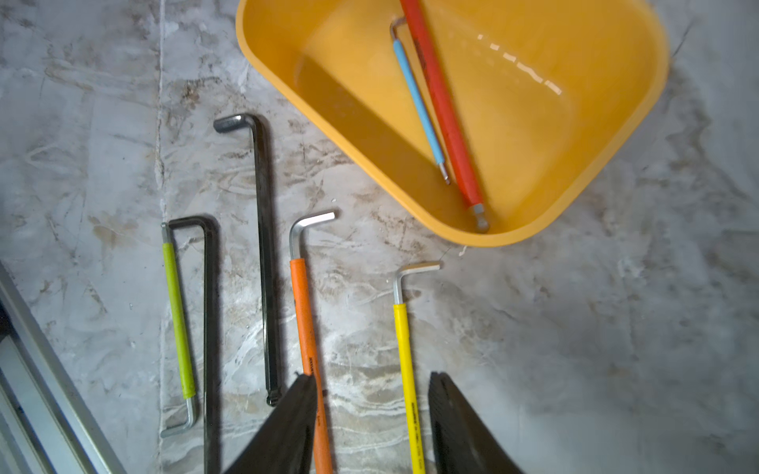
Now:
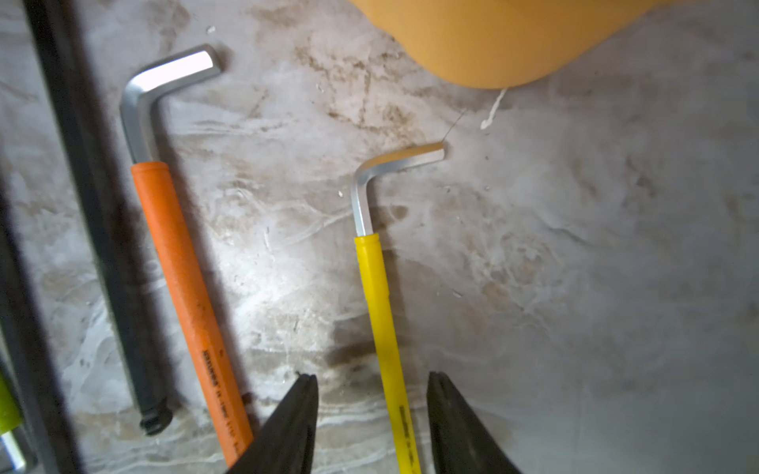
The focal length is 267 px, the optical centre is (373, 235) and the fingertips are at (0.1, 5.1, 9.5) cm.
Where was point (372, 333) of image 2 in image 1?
[399, 359]
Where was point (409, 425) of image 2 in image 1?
[417, 417]
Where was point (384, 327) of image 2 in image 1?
[406, 356]
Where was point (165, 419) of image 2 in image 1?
[279, 399]
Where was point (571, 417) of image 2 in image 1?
[513, 425]
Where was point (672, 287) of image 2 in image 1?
[566, 350]
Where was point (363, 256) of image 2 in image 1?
[397, 314]
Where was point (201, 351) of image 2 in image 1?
[308, 357]
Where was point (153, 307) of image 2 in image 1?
[281, 332]
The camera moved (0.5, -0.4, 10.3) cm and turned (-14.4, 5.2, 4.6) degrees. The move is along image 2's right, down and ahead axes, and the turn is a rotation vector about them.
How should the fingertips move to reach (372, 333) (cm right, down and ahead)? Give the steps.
Match in image 1: (399, 359)
Lens distortion: small, but non-square pixels can throw off triangulation
Depth by eye ~ 10.8 cm
Right of the camera ~ -0.1 cm
Down from the camera ~ 3.7 cm
From the fingertips = (right, down, depth) - fingertips = (-0.1, 3.7, 10.8) - (0.1, 5.1, 9.5) = (-0.2, -1.4, 1.3) cm
Between the fingers? no
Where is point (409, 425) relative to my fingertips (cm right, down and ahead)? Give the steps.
Match in image 1: (417, 417)
Lens distortion: small
With the camera's turn undone = (417, 417) rotated by (14.4, -5.2, -4.6) degrees = (399, 328)
Parallax in y = 328 - 425 = -97 px
Pixels from centre = 328 - 235 = 93 px
Depth = (focal length * move down - pixels from centre * move ahead) / parallax = (267 * (-0.4) - 93 * 10.3) / (-97) = (-106.8 - 957.9) / (-97) = -1064.7 / (-97) = 11.0 cm
Right of the camera ~ 1.4 cm
Down from the camera ~ 7.4 cm
From the fingertips = (right, down, depth) - fingertips = (1.4, 7.4, 11.0) - (0.1, 5.1, 9.5) = (1.3, 2.3, 1.5) cm
Between the fingers? no
